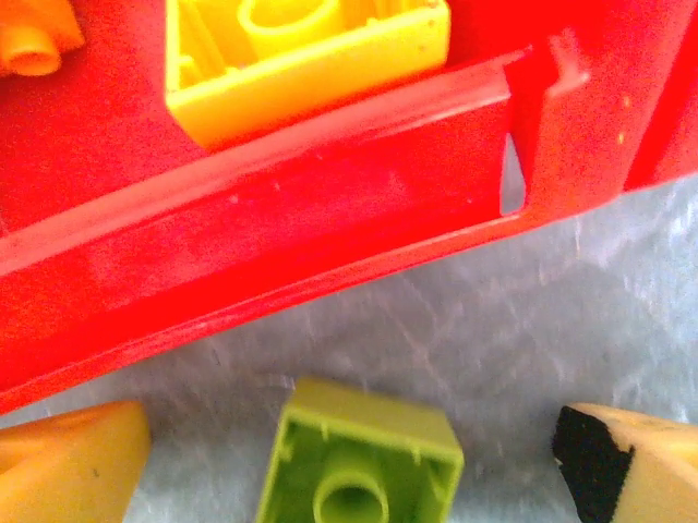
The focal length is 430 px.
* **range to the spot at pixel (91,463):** 78 mm
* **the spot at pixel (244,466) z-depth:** 97 mm
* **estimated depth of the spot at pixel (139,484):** 98 mm
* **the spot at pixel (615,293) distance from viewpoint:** 92 mm
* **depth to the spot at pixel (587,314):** 92 mm
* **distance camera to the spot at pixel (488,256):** 93 mm
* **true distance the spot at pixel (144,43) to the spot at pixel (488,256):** 90 mm
